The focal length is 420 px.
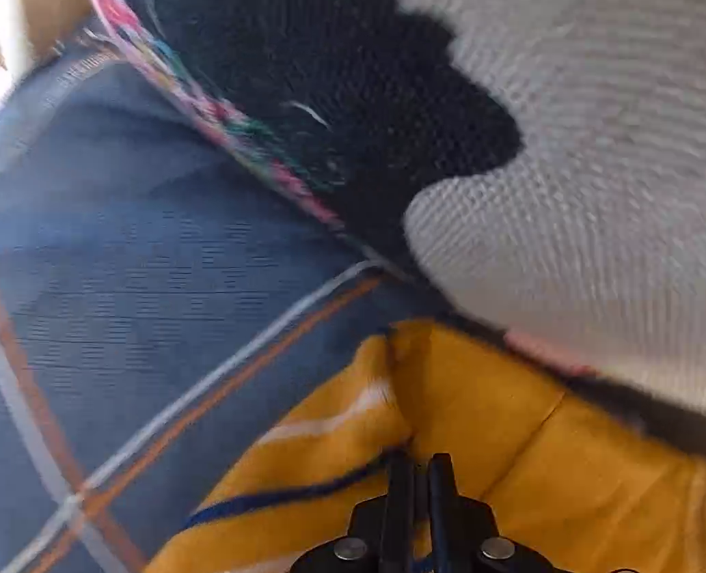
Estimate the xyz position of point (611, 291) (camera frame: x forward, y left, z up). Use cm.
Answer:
(7.6, -5.3, 0.1)

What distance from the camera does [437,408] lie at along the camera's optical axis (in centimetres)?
13.2

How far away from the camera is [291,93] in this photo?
89 mm

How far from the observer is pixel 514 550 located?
67 millimetres

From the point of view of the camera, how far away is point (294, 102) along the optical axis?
91 mm

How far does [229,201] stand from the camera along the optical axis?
183 millimetres

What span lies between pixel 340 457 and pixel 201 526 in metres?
0.051

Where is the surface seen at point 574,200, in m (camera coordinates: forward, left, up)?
(0.064, -0.037, 0.016)

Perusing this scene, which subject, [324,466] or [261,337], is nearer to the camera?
[324,466]

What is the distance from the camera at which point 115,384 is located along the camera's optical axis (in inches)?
5.98

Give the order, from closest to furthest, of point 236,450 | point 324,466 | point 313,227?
point 324,466 < point 236,450 < point 313,227

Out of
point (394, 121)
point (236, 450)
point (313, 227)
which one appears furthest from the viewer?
point (313, 227)

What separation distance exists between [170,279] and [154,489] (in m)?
0.086

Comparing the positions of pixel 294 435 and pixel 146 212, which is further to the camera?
pixel 146 212

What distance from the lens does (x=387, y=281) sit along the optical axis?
17.1 cm

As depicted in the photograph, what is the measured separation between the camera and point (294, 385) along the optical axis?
15.4cm

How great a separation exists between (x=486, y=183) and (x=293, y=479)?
0.323 feet

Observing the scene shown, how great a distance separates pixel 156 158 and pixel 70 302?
82 millimetres

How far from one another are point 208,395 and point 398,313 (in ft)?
0.266

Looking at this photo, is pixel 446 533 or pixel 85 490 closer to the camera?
pixel 446 533

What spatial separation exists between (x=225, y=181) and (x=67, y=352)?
0.106 m

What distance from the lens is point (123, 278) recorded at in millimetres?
170

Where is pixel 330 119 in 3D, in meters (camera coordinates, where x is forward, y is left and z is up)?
(0.089, 0.006, 0.038)
